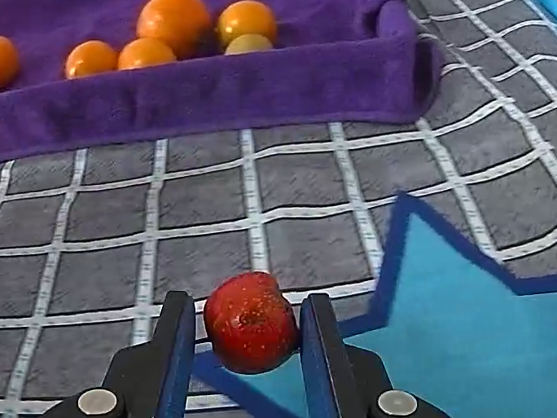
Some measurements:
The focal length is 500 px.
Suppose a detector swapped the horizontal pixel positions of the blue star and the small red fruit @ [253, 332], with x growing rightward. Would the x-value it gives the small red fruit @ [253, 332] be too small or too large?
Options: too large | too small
too large
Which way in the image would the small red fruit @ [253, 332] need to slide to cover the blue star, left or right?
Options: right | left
right
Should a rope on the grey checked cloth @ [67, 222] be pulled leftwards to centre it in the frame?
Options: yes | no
no
